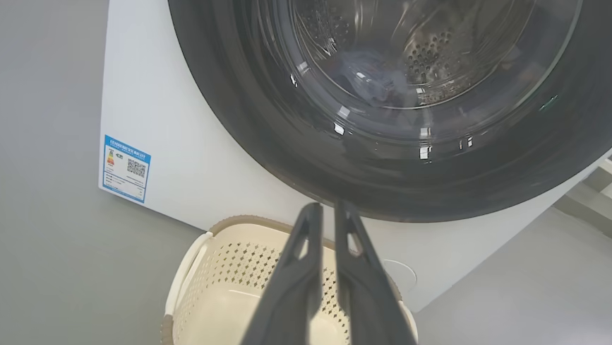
1. Of the surface at column 174, row 63 and the surface at column 525, row 0, which lies nearer to the camera?
surface at column 525, row 0
2. What distance is the surface at column 413, row 182 from the camera at (cm)? Digits only.
40.7
3. Depth-wise, the surface at column 553, row 100 or the surface at column 145, row 20: which comes first?
surface at column 553, row 100
4. Compare the surface at column 603, row 115 with the surface at column 224, row 340: which one is closer to the camera?
surface at column 603, row 115
5. distance from the surface at column 553, row 100 to the surface at column 525, row 0 (cm)? Digits only.
10.4
